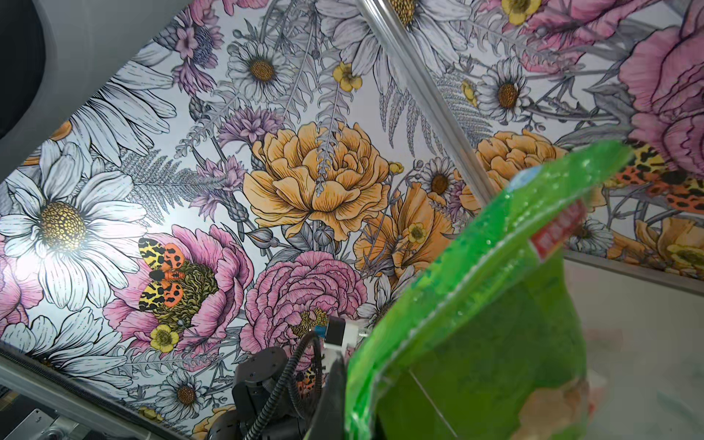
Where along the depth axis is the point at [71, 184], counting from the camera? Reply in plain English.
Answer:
The point at [71, 184] has a depth from the camera of 0.475 meters.
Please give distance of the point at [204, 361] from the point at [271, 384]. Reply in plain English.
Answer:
As the crow flies, the point at [204, 361] to the point at [271, 384] is 0.426 meters.
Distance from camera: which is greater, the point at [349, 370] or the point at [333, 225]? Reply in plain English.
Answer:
Measured from the camera, the farther of the point at [349, 370] and the point at [333, 225] is the point at [333, 225].
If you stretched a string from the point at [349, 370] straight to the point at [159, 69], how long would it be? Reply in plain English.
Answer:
The point at [349, 370] and the point at [159, 69] sit about 0.636 meters from each other.
